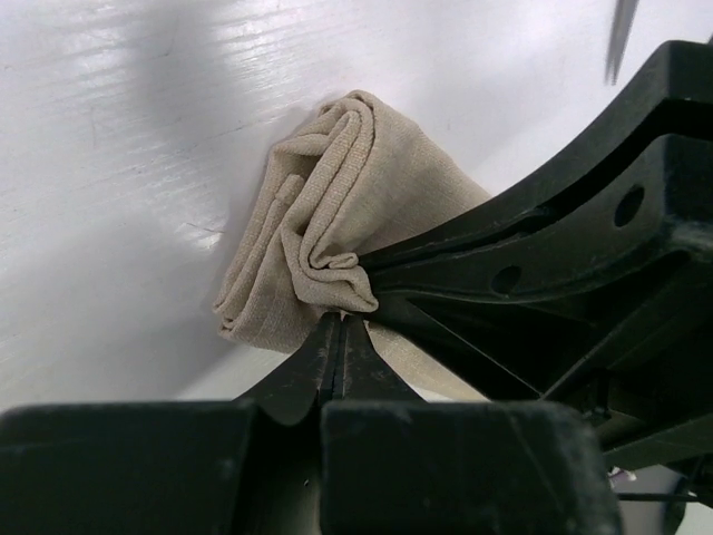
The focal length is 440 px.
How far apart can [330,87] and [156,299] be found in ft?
0.298

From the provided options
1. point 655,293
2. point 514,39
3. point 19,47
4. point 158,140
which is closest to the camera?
point 655,293

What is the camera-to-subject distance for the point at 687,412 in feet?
0.292

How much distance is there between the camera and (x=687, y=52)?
0.075 metres

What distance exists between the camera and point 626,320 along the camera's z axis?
8.6 centimetres

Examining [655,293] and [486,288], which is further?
[486,288]

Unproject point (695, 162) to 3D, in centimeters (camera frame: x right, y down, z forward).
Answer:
(4.9, -1.6, 6.2)

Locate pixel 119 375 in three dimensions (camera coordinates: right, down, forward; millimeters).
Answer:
(-73, 31, 131)

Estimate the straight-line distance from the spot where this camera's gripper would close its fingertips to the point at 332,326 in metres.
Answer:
0.022

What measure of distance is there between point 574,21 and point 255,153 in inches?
7.81

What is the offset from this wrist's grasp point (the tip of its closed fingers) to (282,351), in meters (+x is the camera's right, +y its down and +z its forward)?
(-0.022, 0.012, 0.006)

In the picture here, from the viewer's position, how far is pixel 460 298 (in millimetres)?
117

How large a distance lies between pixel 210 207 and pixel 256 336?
4.4 centimetres

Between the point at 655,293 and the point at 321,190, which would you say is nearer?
the point at 655,293

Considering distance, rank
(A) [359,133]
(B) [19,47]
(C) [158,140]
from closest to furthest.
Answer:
1. (B) [19,47]
2. (C) [158,140]
3. (A) [359,133]

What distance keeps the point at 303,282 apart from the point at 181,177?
0.049m

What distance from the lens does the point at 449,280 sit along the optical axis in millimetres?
118

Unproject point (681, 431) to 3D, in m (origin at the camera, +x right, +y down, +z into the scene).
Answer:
(0.070, 0.034, 0.093)

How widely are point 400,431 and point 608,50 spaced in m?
0.308

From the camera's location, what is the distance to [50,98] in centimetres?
10.5

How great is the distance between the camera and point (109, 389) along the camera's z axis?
0.426 ft

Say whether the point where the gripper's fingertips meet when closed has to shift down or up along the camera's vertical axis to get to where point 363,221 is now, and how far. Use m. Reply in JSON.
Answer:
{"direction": "up", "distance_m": 0.034}

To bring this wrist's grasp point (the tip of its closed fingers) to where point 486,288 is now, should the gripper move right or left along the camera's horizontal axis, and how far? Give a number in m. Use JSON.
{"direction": "right", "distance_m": 0.037}

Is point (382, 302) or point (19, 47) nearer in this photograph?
point (19, 47)

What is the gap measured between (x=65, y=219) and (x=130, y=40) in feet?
0.162

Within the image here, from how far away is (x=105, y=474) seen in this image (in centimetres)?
3.1

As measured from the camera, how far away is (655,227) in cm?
6.3
